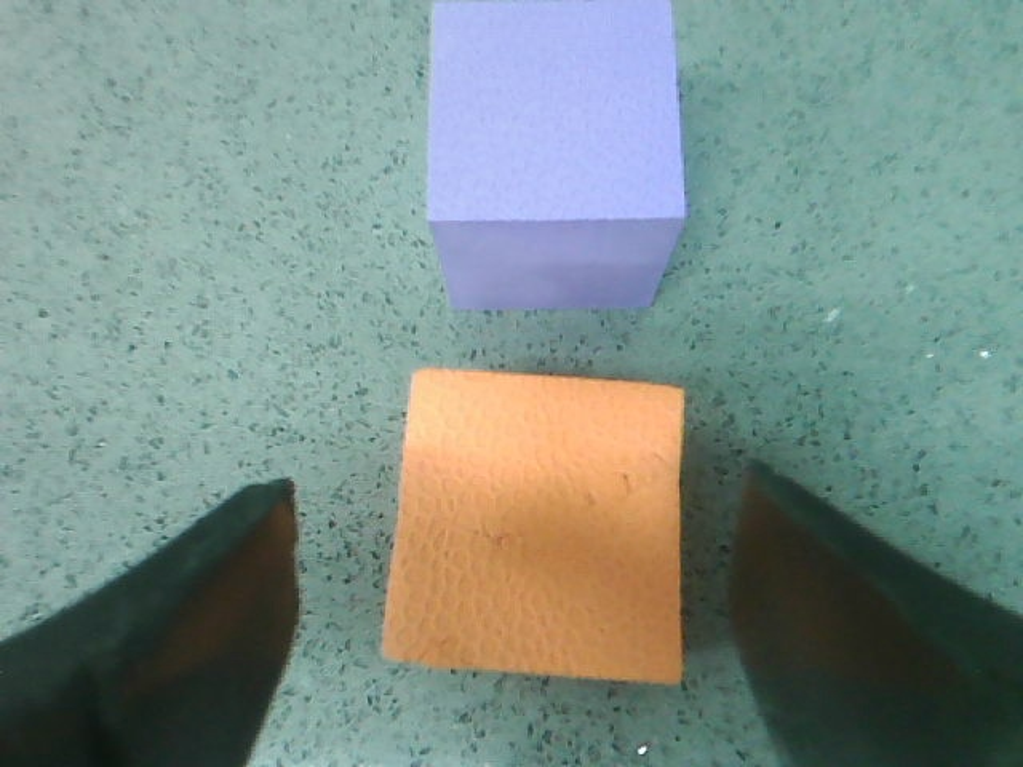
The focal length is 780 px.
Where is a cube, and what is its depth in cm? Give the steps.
Position in the image: (555, 198)
Endpoints: (429, 154), (681, 154)
Size in pixels = 681 - 429 = 252 px
Physical size: about 6.0 cm
Distance from the camera = focal length * physical size / size in pixels = 780 * 6.0 / 252 = 18.6 cm
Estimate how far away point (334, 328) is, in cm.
24.0
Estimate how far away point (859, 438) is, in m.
0.225
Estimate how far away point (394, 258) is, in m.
0.246
